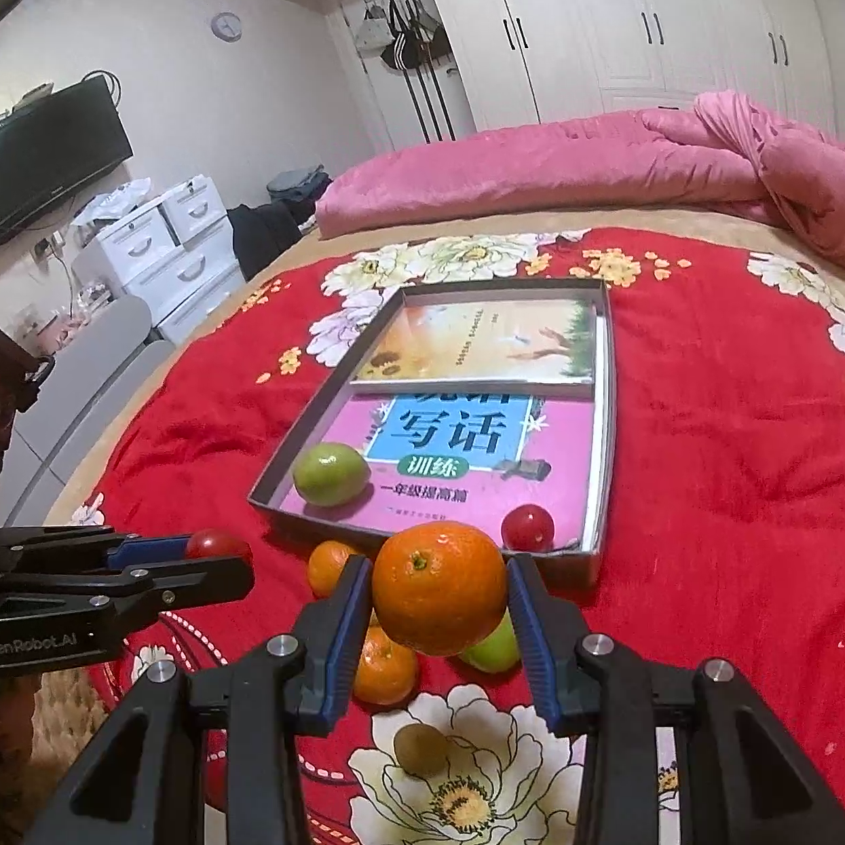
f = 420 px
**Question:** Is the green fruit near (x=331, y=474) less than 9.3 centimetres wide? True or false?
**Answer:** true

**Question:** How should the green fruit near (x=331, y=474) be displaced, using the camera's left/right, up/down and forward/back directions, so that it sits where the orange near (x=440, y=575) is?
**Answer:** 7.1 centimetres right, then 1.9 centimetres down, then 15.8 centimetres back

